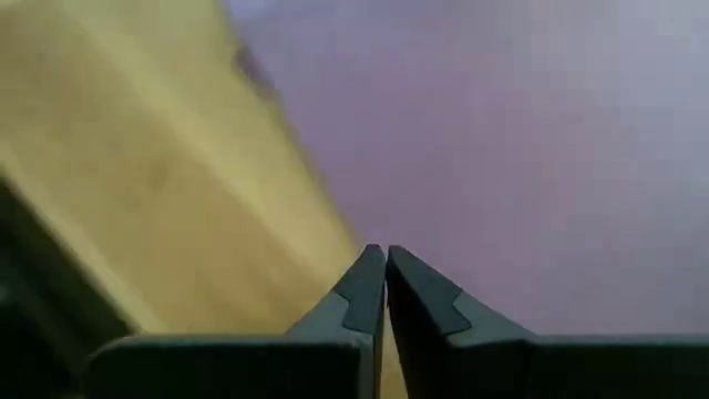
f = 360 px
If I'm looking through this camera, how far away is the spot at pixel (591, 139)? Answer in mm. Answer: around 161 mm
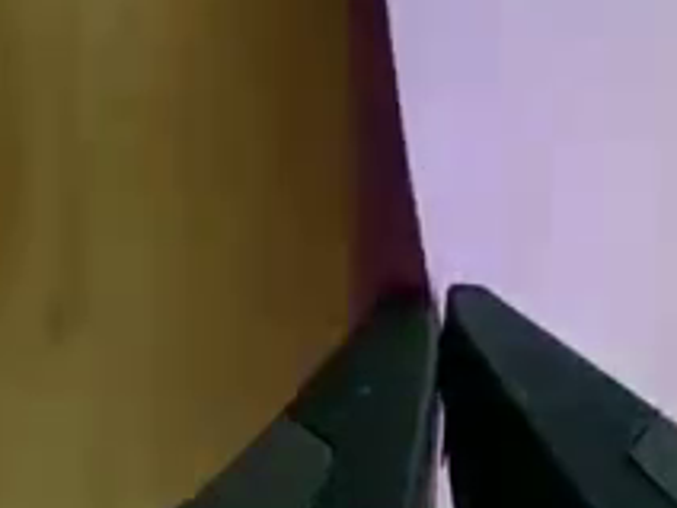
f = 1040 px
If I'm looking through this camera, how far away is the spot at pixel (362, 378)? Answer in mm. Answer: around 81 mm
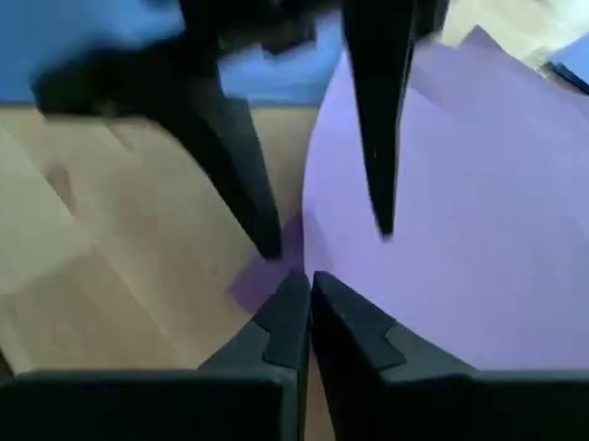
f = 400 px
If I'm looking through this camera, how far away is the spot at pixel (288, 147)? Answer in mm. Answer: around 241 mm
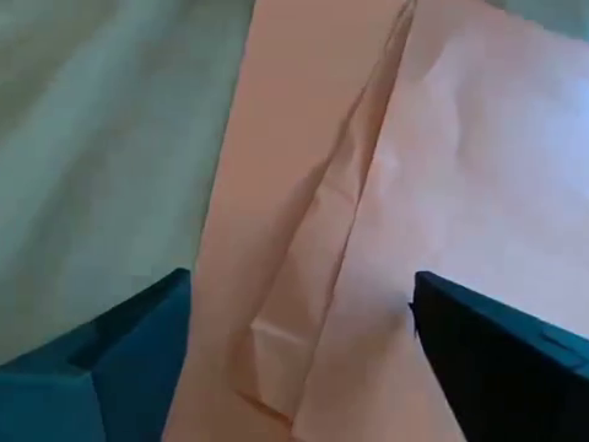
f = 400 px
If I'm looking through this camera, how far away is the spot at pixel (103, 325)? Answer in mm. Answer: around 69 mm
